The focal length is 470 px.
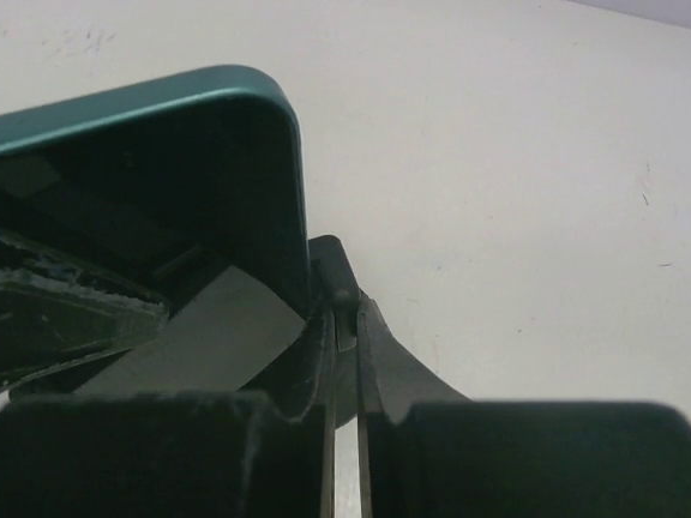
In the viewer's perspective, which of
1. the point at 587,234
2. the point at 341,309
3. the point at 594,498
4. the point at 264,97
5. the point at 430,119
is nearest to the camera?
the point at 594,498

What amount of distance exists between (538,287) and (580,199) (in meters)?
0.11

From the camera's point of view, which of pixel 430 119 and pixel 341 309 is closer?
pixel 341 309

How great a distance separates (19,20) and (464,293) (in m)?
0.47

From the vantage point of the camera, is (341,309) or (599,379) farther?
(599,379)

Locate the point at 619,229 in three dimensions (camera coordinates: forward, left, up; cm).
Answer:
(41.0, -24.4, 2.6)

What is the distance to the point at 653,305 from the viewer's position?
37.9 centimetres

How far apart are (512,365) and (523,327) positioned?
3.2 centimetres

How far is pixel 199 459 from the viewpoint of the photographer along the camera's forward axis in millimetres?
32

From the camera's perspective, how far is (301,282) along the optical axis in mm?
147

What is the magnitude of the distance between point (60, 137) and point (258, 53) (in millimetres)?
417

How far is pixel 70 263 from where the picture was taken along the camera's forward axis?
3.87 inches

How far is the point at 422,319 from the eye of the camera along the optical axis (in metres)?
0.35

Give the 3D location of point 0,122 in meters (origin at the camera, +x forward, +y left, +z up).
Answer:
(0.079, 0.059, 0.023)

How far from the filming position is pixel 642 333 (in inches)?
14.38

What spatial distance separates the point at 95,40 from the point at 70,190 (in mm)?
433

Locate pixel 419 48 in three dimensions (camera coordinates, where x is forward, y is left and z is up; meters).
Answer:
(0.487, -0.077, 0.221)

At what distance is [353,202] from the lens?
0.39 metres

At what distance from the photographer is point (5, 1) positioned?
0.44 m

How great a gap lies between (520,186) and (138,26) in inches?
15.48

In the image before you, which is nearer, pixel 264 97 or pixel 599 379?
pixel 264 97

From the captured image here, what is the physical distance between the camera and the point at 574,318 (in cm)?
36.4

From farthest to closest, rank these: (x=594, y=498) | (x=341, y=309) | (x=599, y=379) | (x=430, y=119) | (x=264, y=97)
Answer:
1. (x=430, y=119)
2. (x=599, y=379)
3. (x=341, y=309)
4. (x=264, y=97)
5. (x=594, y=498)
